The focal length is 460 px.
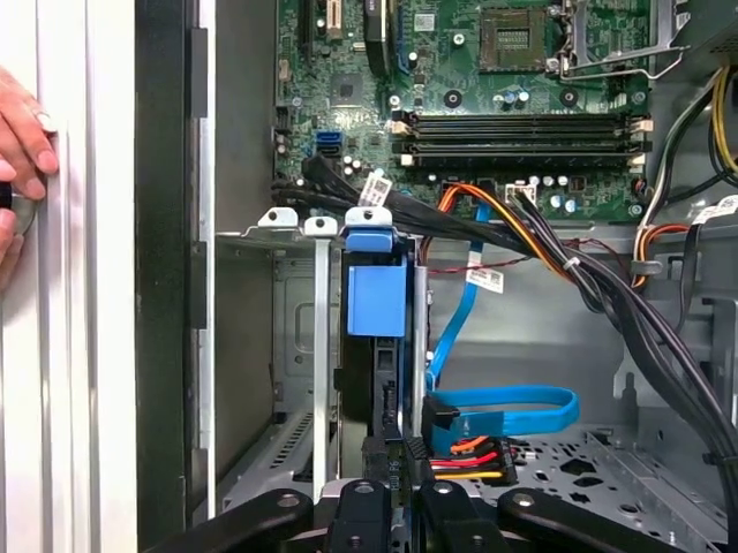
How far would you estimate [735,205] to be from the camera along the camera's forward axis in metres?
0.216

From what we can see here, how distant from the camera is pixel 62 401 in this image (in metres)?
0.355

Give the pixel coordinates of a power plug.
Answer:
[468,456]

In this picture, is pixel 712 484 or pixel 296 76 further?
pixel 296 76

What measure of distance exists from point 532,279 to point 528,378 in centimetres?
7.0

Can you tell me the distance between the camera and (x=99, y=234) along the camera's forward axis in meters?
0.349

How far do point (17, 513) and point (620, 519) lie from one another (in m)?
0.430

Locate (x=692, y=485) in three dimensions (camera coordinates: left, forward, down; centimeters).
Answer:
(-17.7, 24.6, 11.1)

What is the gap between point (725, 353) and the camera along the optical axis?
0.922ft

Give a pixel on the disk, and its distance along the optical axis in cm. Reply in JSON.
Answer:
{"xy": [376, 295], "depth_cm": 17.0}

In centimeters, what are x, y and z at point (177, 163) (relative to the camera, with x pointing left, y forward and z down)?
(6.6, 15.9, -4.1)

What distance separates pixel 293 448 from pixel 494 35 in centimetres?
28.7

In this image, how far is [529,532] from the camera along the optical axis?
0.100m

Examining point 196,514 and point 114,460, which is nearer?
point 196,514

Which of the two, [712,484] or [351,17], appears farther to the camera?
[351,17]

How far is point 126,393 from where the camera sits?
1.149 ft

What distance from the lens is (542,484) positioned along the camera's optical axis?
0.250 m

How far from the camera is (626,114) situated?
0.923ft

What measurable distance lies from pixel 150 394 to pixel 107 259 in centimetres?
23.0
